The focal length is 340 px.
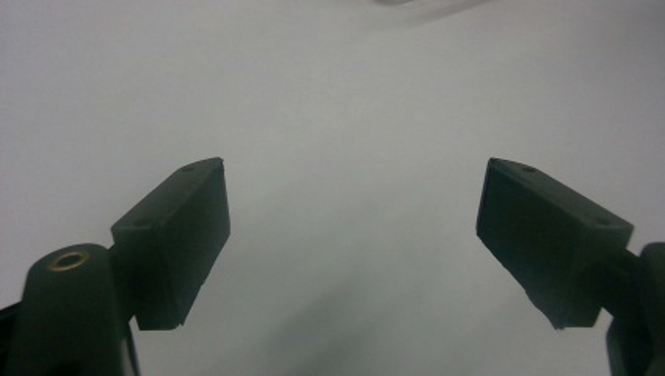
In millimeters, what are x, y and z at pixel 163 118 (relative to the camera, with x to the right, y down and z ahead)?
(-93, -39, 189)

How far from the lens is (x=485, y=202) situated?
0.101m

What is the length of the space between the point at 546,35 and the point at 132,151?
293 mm

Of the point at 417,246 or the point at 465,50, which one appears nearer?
the point at 417,246

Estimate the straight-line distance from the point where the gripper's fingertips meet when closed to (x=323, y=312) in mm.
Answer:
48

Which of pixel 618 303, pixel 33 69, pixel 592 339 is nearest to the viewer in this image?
pixel 618 303

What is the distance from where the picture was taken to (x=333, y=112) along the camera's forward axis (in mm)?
196

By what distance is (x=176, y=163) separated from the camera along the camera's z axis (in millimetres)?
170

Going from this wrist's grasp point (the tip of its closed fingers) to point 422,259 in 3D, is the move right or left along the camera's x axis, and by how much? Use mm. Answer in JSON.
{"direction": "right", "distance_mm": 29}

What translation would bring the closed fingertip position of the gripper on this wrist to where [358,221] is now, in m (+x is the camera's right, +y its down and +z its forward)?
(0.002, 0.009, 0.043)

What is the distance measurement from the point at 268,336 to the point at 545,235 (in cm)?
9.7

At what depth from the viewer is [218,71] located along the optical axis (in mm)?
214

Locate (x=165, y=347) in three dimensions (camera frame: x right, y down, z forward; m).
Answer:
(-0.060, 0.058, 0.122)

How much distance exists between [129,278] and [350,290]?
0.086 meters

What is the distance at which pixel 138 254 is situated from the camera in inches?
2.72

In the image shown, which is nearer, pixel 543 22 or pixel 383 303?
pixel 383 303

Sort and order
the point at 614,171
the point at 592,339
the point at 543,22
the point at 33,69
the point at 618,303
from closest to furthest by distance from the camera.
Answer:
the point at 618,303 < the point at 592,339 < the point at 614,171 < the point at 33,69 < the point at 543,22

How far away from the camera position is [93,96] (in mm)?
197

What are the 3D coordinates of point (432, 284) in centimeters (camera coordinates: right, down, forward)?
(4.2, 4.0, 13.9)

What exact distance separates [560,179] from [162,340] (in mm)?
197

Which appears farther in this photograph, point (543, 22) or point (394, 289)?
point (543, 22)

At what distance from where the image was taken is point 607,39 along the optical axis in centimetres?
25.3

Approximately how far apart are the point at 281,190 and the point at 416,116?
0.091 metres

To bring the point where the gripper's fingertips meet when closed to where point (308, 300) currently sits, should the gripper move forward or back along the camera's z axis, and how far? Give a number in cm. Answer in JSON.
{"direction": "forward", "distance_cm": 2.1}

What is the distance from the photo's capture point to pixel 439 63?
8.94 inches

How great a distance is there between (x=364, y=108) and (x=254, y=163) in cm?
7.2

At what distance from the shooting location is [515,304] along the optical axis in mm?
136
